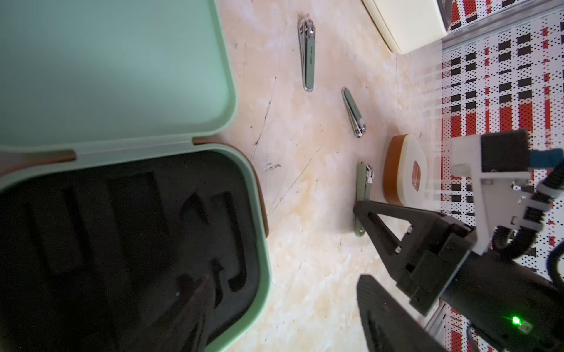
pointing line of jaws within 47 millimetres of the mint green case @ x=127, y=76
Options: No | Yes
No

Along the approach direction, how far is the mint green case @ x=127, y=76 past the fingertips?
Options: 41 millimetres | 82 millimetres
41 millimetres

